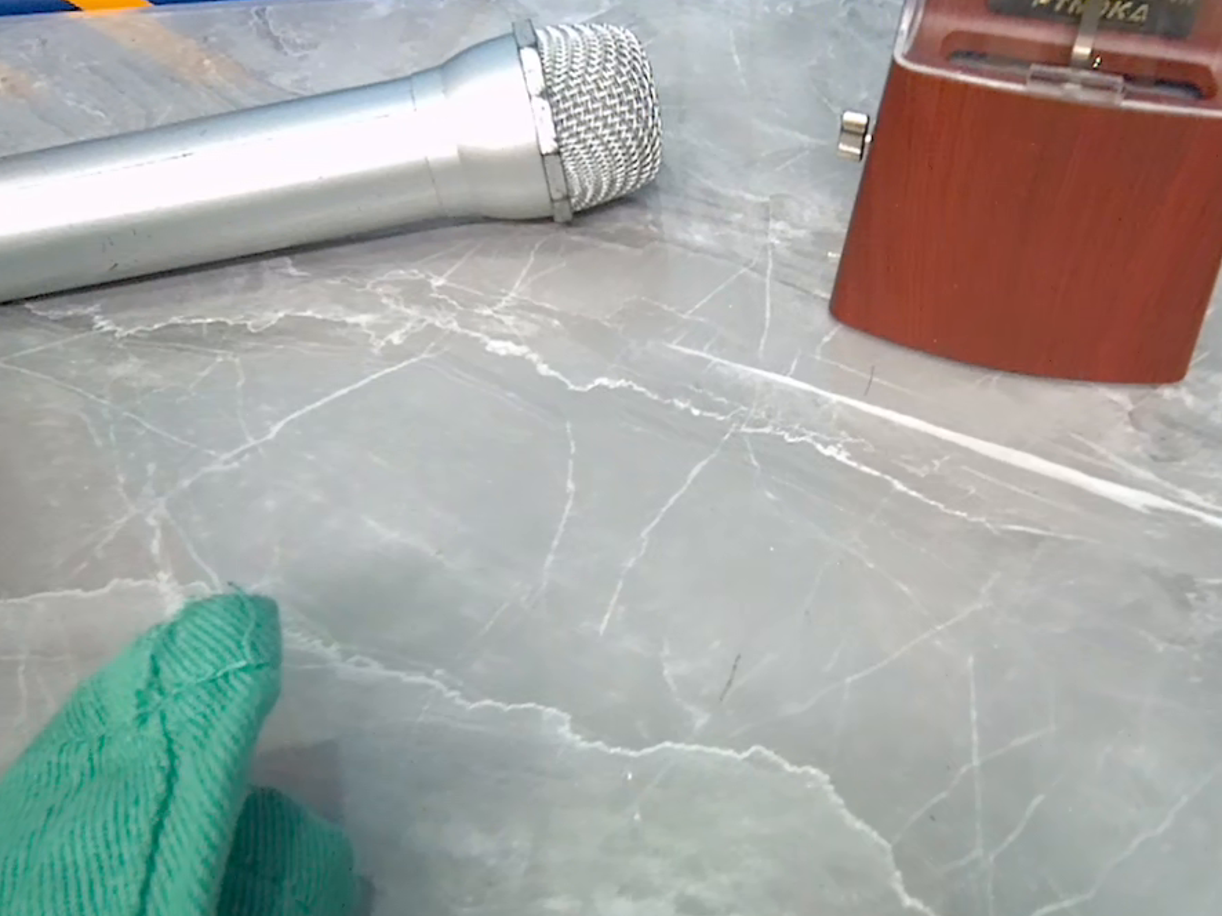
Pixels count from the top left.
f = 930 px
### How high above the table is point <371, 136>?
About 33 millimetres

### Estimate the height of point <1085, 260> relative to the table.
About 33 millimetres

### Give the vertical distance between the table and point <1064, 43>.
About 73 millimetres

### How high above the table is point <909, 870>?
About 0 millimetres

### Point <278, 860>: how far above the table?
About 24 millimetres

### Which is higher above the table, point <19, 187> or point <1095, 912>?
Point <19, 187>

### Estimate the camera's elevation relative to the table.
About 170 millimetres

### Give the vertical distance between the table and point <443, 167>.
About 26 millimetres

